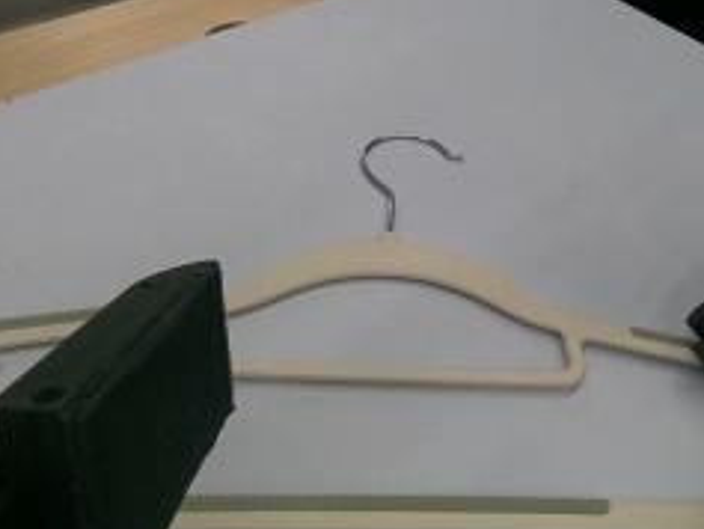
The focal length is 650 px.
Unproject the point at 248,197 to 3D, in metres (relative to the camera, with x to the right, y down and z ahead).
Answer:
(-0.046, -0.031, 0.303)

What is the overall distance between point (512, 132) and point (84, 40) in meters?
0.268

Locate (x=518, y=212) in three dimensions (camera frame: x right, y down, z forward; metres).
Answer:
(0.082, -0.025, 0.308)

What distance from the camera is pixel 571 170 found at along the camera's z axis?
33.0 centimetres

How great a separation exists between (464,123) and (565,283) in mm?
118

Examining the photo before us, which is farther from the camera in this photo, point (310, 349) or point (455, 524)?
point (310, 349)

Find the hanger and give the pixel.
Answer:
(396, 260)

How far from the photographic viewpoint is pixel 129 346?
0.248 feet

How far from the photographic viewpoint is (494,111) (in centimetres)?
36.0

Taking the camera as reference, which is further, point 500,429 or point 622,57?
point 622,57

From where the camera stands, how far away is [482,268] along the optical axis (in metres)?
0.281

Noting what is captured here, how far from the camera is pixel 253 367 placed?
24.4 centimetres

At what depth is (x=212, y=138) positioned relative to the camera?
0.330 m

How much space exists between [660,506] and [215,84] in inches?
11.58

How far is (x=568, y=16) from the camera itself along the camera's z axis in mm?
441

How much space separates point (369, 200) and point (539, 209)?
8.3 cm

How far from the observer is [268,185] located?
30.9 cm

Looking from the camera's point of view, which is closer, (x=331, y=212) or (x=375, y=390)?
(x=375, y=390)
